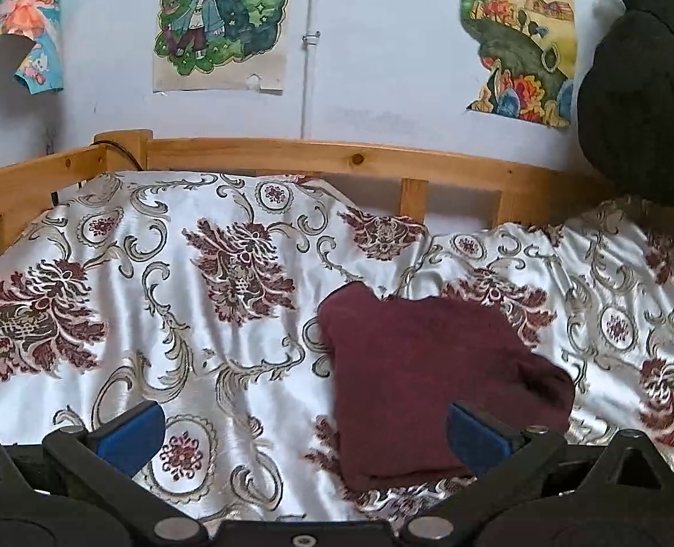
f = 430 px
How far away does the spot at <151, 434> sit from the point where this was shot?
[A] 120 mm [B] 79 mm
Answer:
A
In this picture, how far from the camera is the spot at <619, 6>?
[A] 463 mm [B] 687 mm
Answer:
B
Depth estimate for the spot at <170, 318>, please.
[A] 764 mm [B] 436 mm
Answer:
B
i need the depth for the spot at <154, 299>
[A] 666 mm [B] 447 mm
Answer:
B
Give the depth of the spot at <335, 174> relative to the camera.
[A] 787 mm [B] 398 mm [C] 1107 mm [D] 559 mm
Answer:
A
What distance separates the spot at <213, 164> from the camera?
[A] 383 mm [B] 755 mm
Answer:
B
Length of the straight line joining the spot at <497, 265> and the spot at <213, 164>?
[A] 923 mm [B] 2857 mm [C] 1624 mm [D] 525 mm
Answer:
D
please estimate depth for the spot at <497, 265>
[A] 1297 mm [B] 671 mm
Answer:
B
